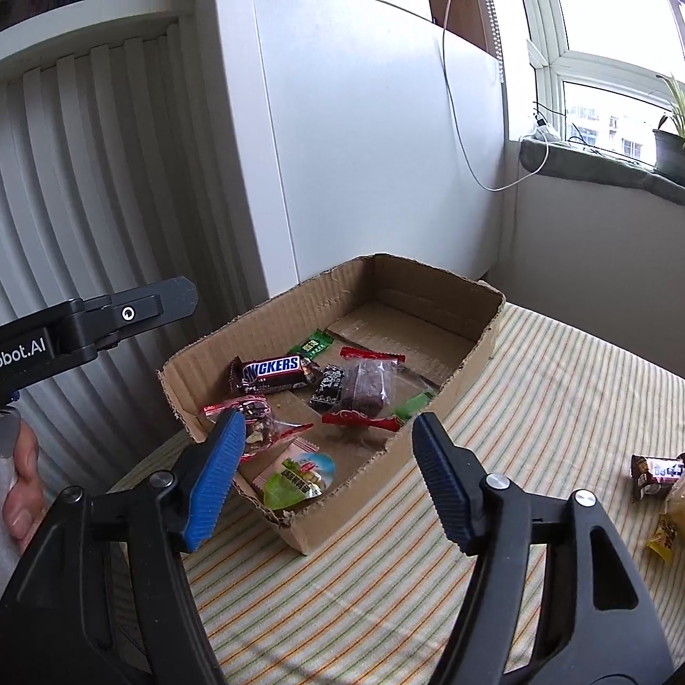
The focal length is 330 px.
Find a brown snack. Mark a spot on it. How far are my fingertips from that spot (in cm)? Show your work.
Where the fingertips would meet: pixel (328, 422), depth ≈ 12.9 cm
Brown snack: pixel (290, 372), depth ≈ 26.7 cm
Ahead = object depth - fingertip depth = 26.7 - 12.9 = 13.8 cm
Right of the fingertips ≈ -3.0 cm
Down from the fingertips ≈ -0.4 cm
Distance = √(ahead² + right² + down²) = √(13.8² + (-3.0)² + (-0.4)²) = 14.1 cm
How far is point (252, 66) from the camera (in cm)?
18.5
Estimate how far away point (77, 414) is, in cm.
30.9
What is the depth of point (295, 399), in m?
0.265
